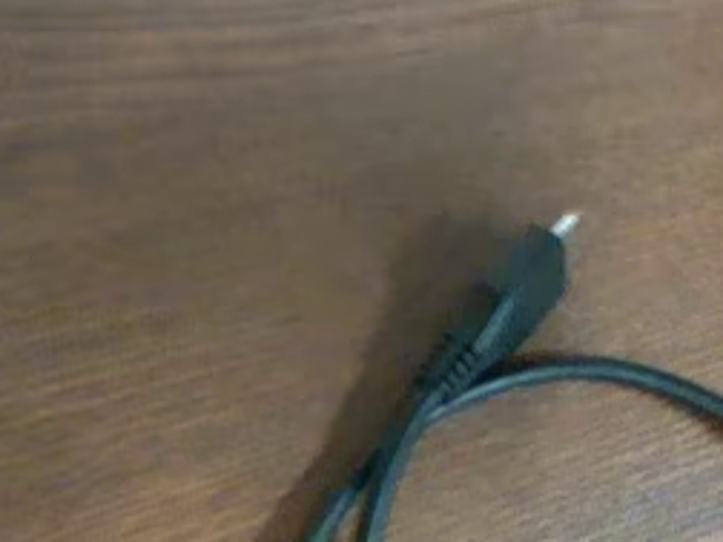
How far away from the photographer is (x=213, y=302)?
20.6cm

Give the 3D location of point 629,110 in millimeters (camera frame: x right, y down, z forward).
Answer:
(73, -44, 253)

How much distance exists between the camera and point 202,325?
20.3 cm

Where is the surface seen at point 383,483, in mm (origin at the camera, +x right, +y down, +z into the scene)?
(4, 43, 187)

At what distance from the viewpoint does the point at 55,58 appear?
0.736 ft

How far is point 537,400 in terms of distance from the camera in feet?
0.686

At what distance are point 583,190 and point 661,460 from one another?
0.072 m

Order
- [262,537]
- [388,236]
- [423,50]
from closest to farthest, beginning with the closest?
[262,537] → [388,236] → [423,50]

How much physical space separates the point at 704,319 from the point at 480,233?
62 millimetres

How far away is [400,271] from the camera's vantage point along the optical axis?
0.217m

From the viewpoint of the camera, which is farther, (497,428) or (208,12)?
(208,12)

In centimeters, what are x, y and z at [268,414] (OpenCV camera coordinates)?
(-1.9, 3.0, 19.7)

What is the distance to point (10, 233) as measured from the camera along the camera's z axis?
0.670ft

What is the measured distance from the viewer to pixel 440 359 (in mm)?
201

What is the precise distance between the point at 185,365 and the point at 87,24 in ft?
0.281

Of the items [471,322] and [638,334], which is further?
[638,334]

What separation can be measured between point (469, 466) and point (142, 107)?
0.109m

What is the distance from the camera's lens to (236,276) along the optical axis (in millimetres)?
209

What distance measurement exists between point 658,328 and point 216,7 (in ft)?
0.437

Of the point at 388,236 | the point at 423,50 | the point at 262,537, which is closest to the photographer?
the point at 262,537

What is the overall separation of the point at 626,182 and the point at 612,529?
0.304 feet

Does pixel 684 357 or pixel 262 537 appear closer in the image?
pixel 262 537

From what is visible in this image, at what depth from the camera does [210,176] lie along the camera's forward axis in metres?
0.219
